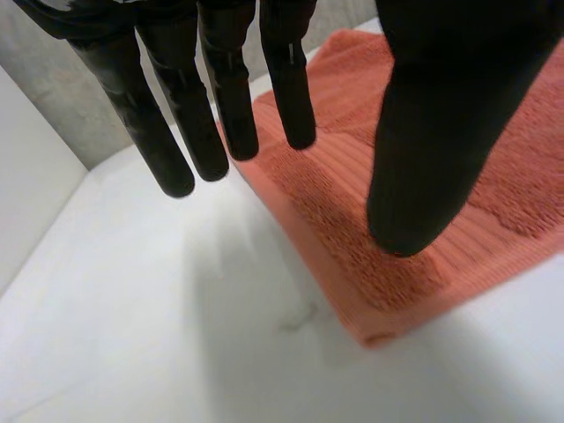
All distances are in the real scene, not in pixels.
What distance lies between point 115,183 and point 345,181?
0.347 metres

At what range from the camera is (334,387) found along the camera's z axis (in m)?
0.116

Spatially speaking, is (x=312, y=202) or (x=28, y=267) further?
(x=28, y=267)

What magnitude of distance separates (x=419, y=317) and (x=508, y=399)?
0.035 metres

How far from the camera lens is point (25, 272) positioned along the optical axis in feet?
1.131

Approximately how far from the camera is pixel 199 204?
0.926ft

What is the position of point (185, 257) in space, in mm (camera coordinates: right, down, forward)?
(-63, 28, 224)

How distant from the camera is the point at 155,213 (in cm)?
30.6

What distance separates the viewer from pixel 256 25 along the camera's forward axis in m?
0.602

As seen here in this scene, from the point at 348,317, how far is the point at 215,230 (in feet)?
0.419

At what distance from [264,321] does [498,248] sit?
0.099 metres

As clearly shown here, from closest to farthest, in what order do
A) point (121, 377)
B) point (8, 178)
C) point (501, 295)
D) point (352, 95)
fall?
point (501, 295) → point (121, 377) → point (352, 95) → point (8, 178)

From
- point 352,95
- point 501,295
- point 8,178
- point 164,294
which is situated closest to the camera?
point 501,295

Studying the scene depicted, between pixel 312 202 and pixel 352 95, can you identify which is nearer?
pixel 312 202

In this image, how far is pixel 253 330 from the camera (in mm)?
151

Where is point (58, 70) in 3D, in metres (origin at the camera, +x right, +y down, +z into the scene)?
(-0.369, -0.238, 0.564)

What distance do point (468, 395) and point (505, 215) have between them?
81 mm

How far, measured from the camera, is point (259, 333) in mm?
148

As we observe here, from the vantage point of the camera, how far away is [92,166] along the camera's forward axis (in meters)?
0.644

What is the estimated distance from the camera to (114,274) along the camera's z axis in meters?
0.248

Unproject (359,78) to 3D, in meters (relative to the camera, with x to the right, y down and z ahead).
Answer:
(0.076, -0.135, 0.344)

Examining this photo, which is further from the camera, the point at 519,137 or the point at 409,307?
the point at 519,137

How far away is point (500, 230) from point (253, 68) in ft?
1.902
